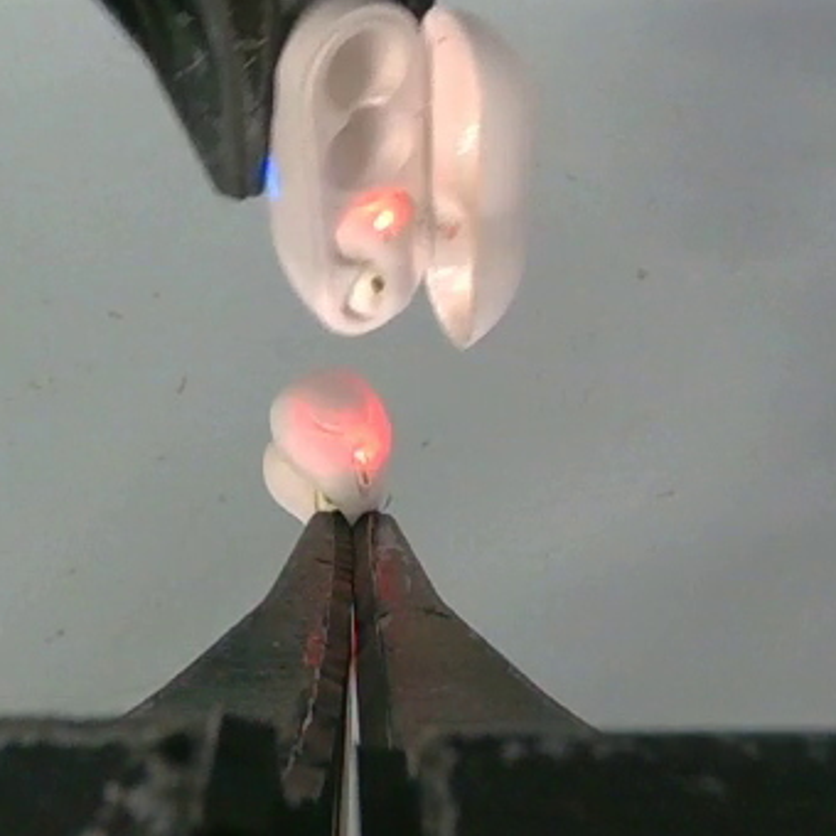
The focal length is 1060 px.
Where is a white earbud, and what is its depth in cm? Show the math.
Pixel: (330, 426)
Edge pixels: (269, 446), (389, 446)
Apparent size = 389 - 269 = 120 px
True size: about 1.6 cm
Distance = focal length * true size / apparent size = 1060 * 1.6 / 120 = 14.1 cm
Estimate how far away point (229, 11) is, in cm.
14.8
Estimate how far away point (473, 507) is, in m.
0.468
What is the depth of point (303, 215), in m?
0.182
